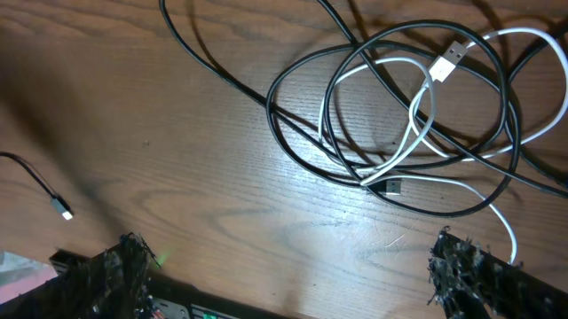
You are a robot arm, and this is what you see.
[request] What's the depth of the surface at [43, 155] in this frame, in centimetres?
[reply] ~41.3 cm.
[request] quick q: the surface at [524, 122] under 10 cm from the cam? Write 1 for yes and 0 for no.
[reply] 0
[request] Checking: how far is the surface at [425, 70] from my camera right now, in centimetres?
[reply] ~19.6 cm.
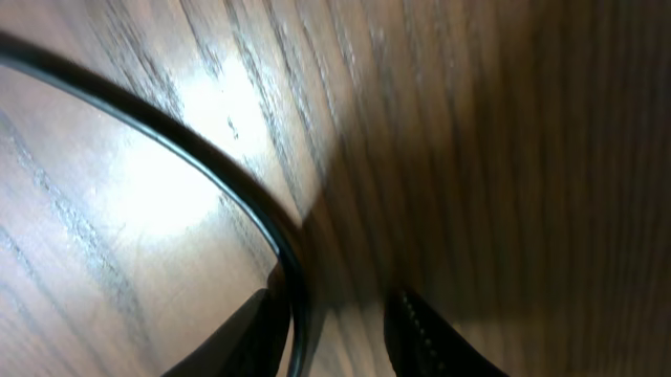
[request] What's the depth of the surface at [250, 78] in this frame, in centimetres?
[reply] ~7.1 cm.
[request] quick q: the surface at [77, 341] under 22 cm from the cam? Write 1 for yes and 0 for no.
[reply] 1
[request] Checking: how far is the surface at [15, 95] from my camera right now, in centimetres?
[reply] ~7.6 cm.
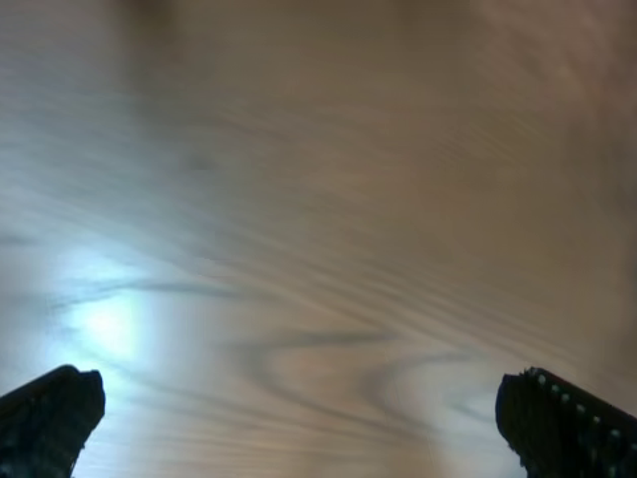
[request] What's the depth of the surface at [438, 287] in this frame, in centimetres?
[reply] ~29.0 cm.
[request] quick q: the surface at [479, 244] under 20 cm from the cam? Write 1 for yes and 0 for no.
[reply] 0
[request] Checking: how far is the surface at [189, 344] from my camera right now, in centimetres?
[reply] ~23.8 cm.
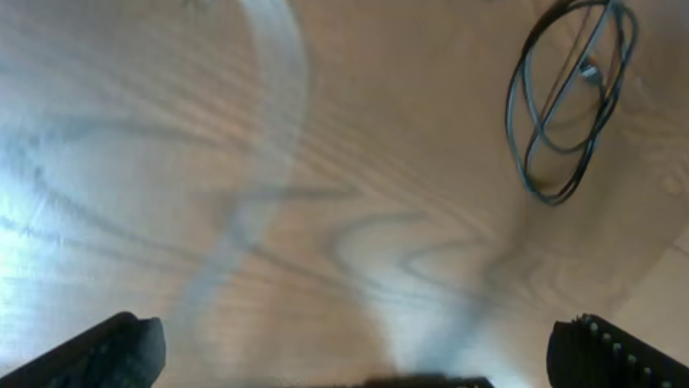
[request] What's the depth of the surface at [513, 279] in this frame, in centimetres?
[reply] ~57.2 cm.
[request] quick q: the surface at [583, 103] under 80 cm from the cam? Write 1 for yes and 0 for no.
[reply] 1
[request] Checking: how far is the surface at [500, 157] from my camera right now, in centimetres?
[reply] ~42.0 cm.
